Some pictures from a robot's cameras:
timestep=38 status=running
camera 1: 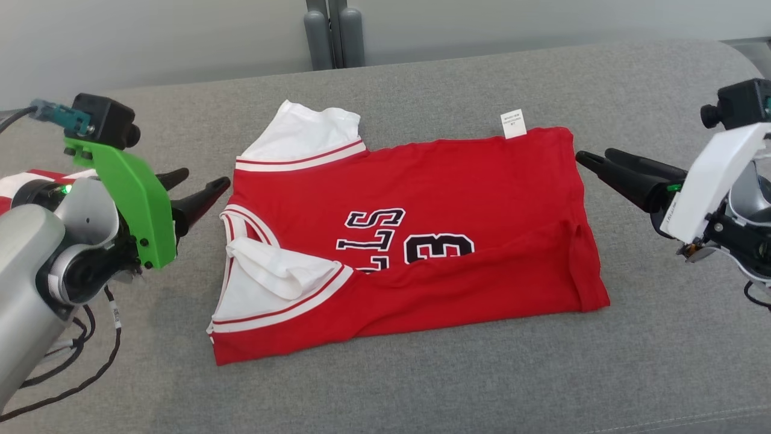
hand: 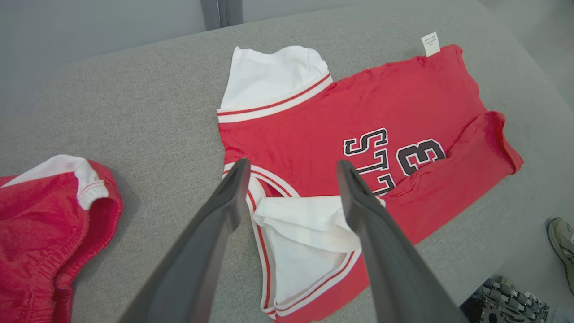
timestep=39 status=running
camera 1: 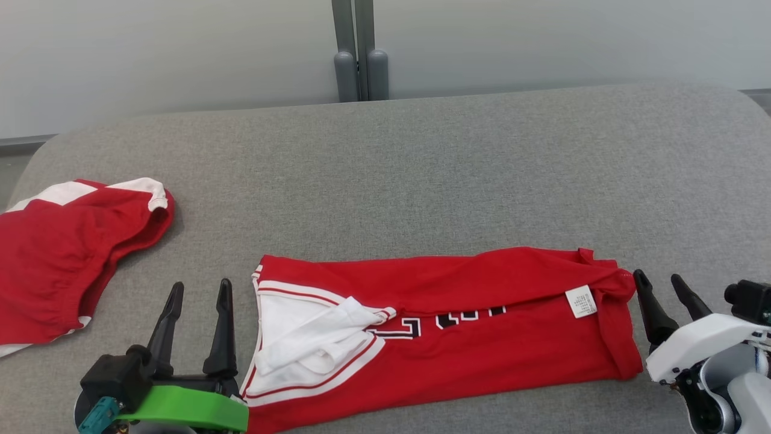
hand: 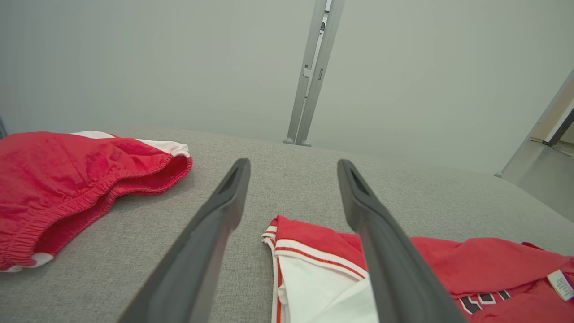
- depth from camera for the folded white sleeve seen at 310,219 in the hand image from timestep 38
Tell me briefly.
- Close to 22.2 cm.
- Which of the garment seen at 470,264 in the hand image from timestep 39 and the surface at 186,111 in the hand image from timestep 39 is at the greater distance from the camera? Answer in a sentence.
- The surface at 186,111 in the hand image from timestep 39, it's more distant.
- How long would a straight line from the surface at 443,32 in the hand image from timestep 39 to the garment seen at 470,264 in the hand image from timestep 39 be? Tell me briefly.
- 73.2 cm
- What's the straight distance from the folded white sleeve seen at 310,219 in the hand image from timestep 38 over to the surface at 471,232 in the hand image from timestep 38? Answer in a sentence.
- It's about 24.7 cm.
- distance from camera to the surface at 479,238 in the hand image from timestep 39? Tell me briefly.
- Roughly 29.1 cm from the viewpoint.
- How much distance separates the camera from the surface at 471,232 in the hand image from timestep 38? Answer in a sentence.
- It's about 29.3 cm away.
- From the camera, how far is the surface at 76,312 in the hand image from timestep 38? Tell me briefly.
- About 18.9 cm.
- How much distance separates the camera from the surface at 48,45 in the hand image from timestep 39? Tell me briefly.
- Maybe 60.5 cm.
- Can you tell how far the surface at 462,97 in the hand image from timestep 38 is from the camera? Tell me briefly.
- Around 34.8 cm.
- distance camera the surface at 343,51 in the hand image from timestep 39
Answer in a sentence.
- Its depth is about 69.1 cm.
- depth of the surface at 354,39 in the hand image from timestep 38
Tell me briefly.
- Roughly 36.9 cm from the viewpoint.
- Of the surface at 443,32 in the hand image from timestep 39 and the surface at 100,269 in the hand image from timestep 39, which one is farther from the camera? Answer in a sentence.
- I think the surface at 443,32 in the hand image from timestep 39.
